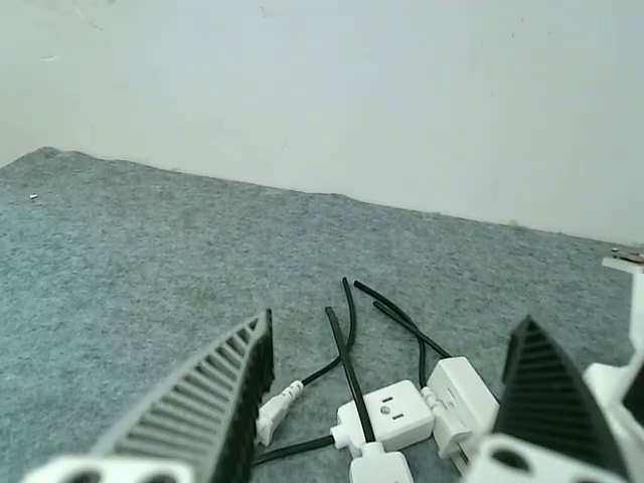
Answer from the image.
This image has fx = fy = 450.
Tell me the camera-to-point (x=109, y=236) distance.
About 37.4 centimeters
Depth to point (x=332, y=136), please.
About 43.8 centimeters
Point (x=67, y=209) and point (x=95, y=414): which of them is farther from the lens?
Point (x=67, y=209)
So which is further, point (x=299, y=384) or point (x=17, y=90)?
Point (x=17, y=90)
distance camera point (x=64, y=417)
About 24.2 centimeters
